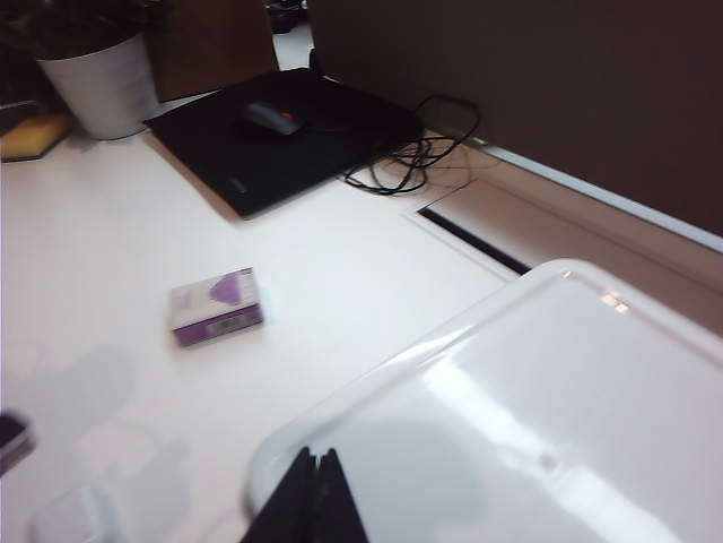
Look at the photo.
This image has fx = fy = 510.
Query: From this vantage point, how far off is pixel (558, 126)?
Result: The camera sees pixel (558, 126) at a depth of 0.52 meters.
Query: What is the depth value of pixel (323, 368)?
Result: In this image, the depth of pixel (323, 368) is roughly 0.42 meters.
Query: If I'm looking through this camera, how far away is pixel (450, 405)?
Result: From where the picture was taken, pixel (450, 405) is about 0.19 meters away.
